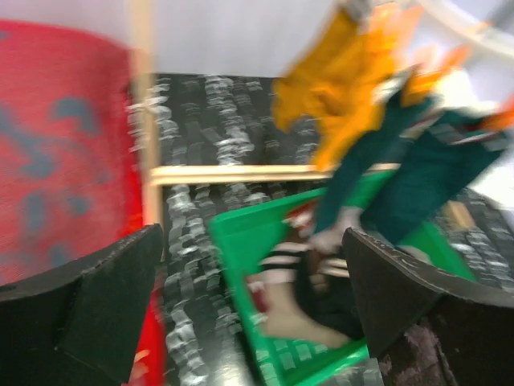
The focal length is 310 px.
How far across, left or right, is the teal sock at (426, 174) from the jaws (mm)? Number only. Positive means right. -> 182
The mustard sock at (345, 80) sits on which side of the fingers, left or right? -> right
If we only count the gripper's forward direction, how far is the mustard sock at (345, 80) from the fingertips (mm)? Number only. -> 233
